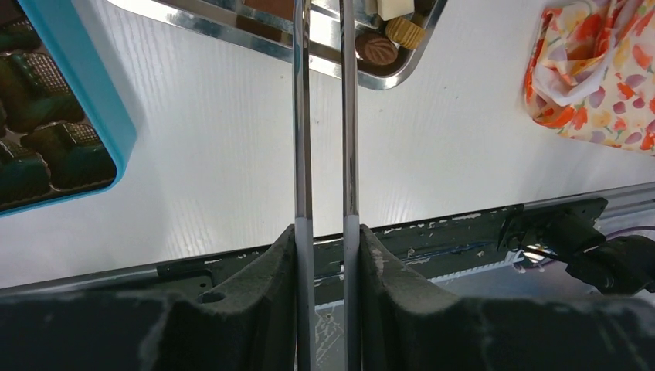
[request] Of the tray at [224, 19] and the orange floral cloth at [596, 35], which is nearer to your fingertips?
[reply] The tray
[request] Sideways distance, fingertips to the chocolate at [376, 49]? No need to be exact.
[reply] Right 39 millimetres
[request] How much does the wrist need to advance for the fingertips to be even with the chocolate at [376, 49]? No need to be exact.
[reply] 180 millimetres
